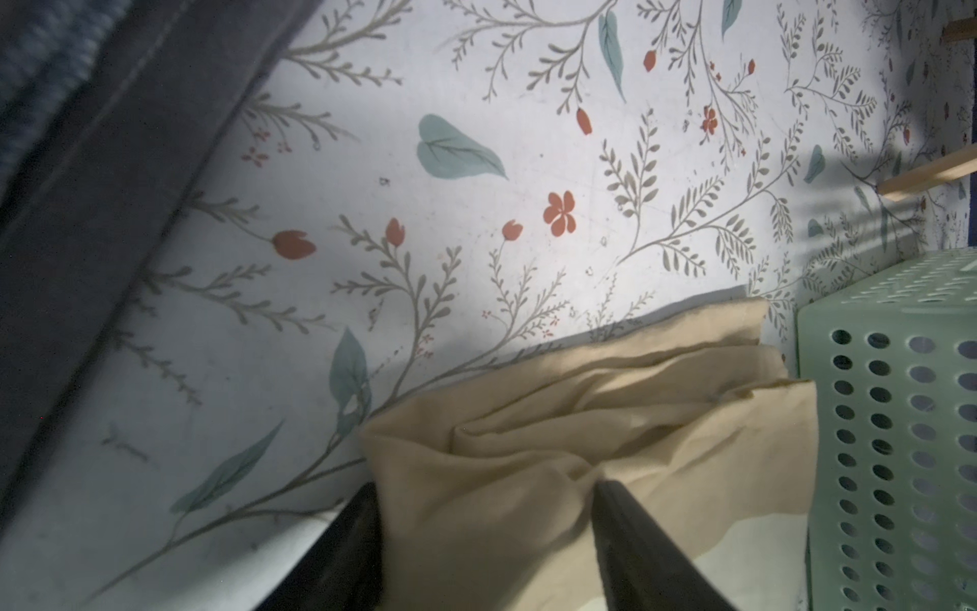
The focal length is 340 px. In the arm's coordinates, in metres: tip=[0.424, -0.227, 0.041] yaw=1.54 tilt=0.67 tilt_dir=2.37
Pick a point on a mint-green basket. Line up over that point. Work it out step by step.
Mint-green basket: at (887, 338)
Going straight down, the gripper lands at: (454, 463)
Offset right in the image ~ 0.234 m
Offset up in the image ~ 0.033 m
Image right, in the arm's axes = (cos(yaw), sin(yaw)) = (cos(1.54), sin(1.54)) = (0.031, 1.000)
Image up, in the arm's axes = (-sin(yaw), cos(yaw)) = (-1.000, 0.031)
Move = offset right * image right + offset up * image up = 0.234 * (0.031, 1.000) + 0.033 * (-1.000, 0.031) = (-0.026, 0.235) m
New position = tip + move = (0.424, -0.227) + (-0.026, 0.235) = (0.398, 0.008) m
Length of the move = sqrt((-0.026)**2 + 0.235**2) = 0.236 m
Lined up to begin with (within 0.02 m)? 0.236 >= 0.02, so no
